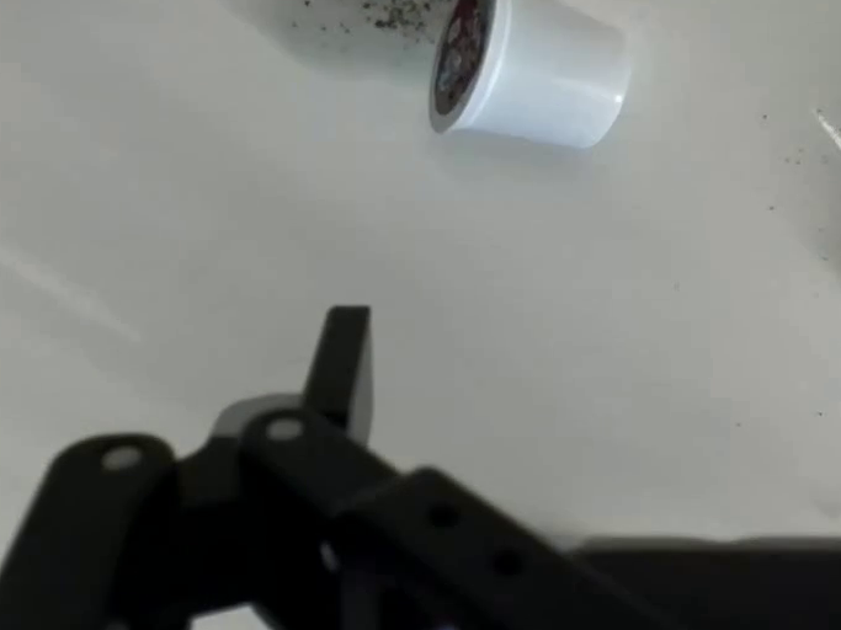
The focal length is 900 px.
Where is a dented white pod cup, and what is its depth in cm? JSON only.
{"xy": [530, 79], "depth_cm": 24.6}
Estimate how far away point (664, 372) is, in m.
0.36
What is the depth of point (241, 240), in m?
0.33
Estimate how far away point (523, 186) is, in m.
0.31
